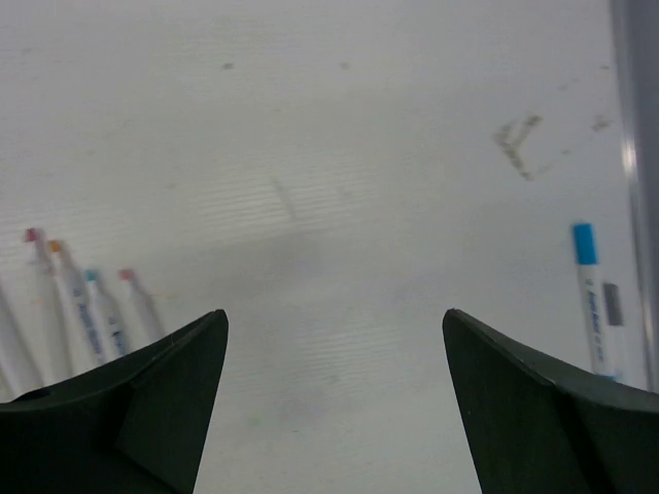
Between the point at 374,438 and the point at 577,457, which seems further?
the point at 374,438

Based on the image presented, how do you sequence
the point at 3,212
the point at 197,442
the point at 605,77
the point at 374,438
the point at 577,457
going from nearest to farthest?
1. the point at 577,457
2. the point at 197,442
3. the point at 3,212
4. the point at 374,438
5. the point at 605,77

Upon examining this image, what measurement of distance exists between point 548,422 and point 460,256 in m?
0.220

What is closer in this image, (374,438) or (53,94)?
(53,94)

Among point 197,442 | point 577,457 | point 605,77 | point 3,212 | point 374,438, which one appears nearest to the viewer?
point 577,457

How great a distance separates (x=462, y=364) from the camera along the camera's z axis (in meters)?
0.126

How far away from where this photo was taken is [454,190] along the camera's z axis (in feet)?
0.934

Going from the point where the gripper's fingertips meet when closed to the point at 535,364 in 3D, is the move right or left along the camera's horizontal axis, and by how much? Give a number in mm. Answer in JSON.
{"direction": "right", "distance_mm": 48}

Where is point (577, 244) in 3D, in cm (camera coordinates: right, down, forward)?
(18.0, -0.7, 30.2)

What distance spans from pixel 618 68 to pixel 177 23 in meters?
0.320

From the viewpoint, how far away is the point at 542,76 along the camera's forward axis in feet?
0.964

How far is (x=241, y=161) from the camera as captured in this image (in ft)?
0.846

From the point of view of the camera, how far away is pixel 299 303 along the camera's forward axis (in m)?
0.268

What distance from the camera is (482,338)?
0.115 metres

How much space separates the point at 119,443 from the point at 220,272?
0.188 metres

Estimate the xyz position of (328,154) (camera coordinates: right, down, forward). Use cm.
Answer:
(-0.6, -6.5, 26.8)

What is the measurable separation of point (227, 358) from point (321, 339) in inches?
2.46

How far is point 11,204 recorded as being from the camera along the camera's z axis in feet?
0.771

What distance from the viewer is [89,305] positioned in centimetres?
24.2

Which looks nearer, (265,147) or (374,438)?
(265,147)

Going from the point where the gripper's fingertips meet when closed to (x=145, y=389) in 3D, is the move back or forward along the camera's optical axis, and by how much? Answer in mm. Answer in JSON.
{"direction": "back", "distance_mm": 65}

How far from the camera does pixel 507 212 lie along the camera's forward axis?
0.293 metres

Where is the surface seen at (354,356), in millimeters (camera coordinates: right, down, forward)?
(12, 70, 276)

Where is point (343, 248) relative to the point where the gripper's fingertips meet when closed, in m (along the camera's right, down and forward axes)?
(0.005, -0.021, 0.122)

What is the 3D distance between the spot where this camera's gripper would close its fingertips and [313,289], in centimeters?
12.1

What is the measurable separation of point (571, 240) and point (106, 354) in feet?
1.085

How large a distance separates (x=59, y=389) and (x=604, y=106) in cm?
37.0
